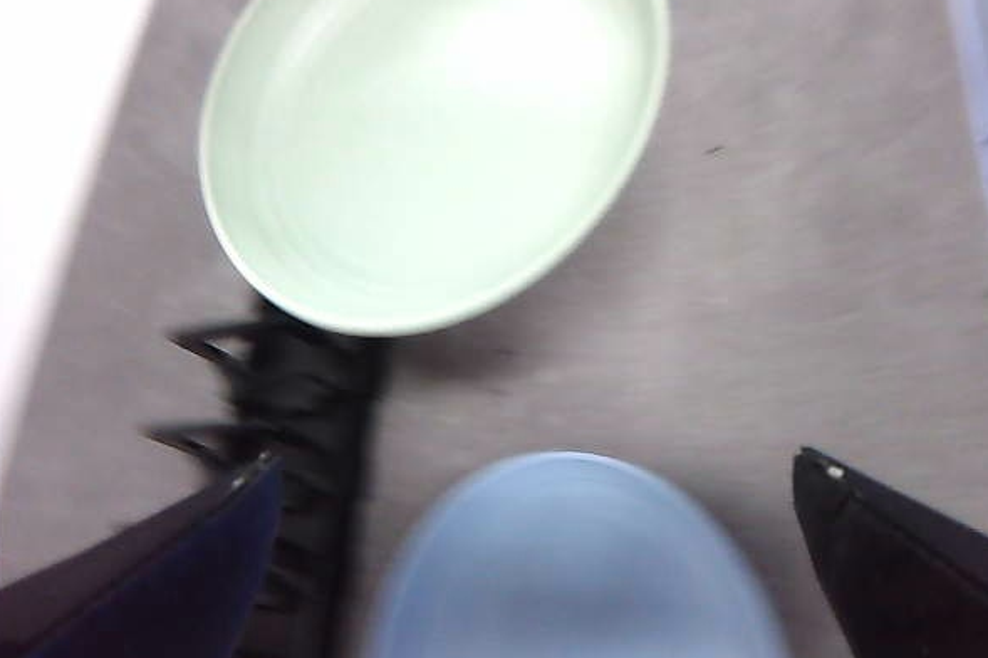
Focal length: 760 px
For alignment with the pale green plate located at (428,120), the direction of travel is left.
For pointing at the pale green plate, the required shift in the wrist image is up.
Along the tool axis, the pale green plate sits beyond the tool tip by twenty-five centimetres.
